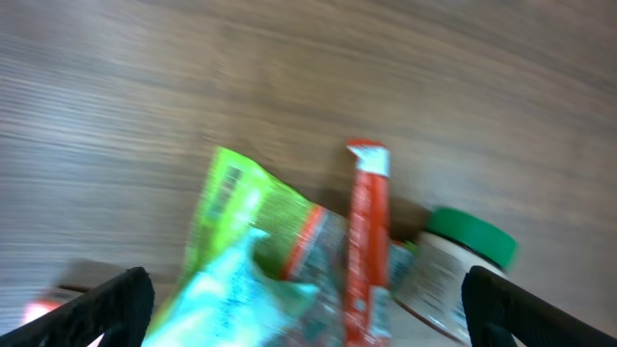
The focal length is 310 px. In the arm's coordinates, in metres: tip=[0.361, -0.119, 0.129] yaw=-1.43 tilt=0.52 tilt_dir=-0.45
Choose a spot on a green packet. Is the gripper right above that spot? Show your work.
Green packet: at (247, 200)
Going straight down, the gripper lands at: (252, 217)
Error right in the image ~ -0.003 m
Error up in the image ~ 0.012 m
Image right, in the arm's axes = (cos(yaw), sin(yaw)) = (cos(-1.43), sin(-1.43)) = (0.140, -0.990)
Image up, in the arm's axes = (-sin(yaw), cos(yaw)) = (0.990, 0.140)
Move = error right * image right + error up * image up = -0.003 * (0.140, -0.990) + 0.012 * (0.990, 0.140) = (0.011, 0.005) m
New position = tip + move = (0.361, -0.119) + (0.011, 0.005) = (0.372, -0.114) m
Length of the move = sqrt(0.011**2 + 0.005**2) = 0.012 m
Lined up (within 0.02 m)? 0.012 < 0.02, so yes
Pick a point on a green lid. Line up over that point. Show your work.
Green lid: at (453, 225)
Going straight down, the gripper lands at: (252, 217)
Error right in the image ~ 0.145 m
Error up in the image ~ -0.007 m
Image right, in the arm's axes = (cos(yaw), sin(yaw)) = (cos(-1.43), sin(-1.43)) = (0.140, -0.990)
Image up, in the arm's axes = (-sin(yaw), cos(yaw)) = (0.990, 0.140)
Move = error right * image right + error up * image up = 0.145 * (0.140, -0.990) + (-0.007) * (0.990, 0.140) = (0.013, -0.145) m
New position = tip + move = (0.361, -0.119) + (0.013, -0.145) = (0.374, -0.264) m
Length of the move = sqrt(0.013**2 + (-0.145)**2) = 0.146 m
Lined up already (within 0.02 m)? 0.146 >= 0.02, so no
